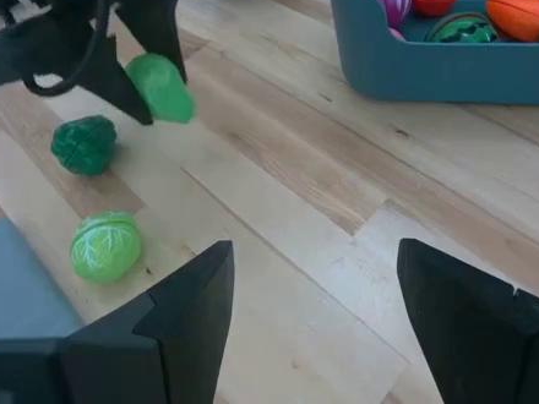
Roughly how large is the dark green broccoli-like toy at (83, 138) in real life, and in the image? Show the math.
True span ≈ 5.0 cm
Opposite edges: (77, 174), (88, 116)
Apparent span = sqrt((88 - 77)^2 + (174 - 116)^2) = 59 px
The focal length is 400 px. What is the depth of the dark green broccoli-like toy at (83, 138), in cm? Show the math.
Depth = focal length * true span / apparent span = 400 * 5.0 / 59 = 33.9 cm
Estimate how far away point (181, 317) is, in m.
0.066
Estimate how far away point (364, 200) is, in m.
0.309
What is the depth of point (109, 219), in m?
0.282
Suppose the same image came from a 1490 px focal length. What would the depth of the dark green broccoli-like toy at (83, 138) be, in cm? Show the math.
Depth = focal length * true span / apparent span = 1490 * 5.0 / 59 = 126.3 cm
